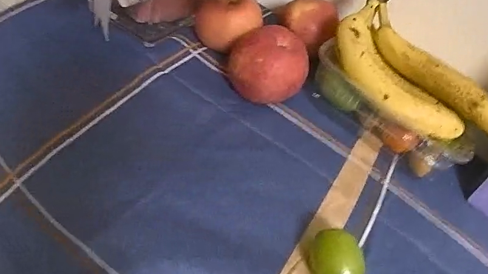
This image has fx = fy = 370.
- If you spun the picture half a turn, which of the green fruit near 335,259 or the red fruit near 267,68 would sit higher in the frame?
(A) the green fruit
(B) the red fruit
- (A)
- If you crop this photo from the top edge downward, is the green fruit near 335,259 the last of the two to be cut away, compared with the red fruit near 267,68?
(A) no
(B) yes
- (B)
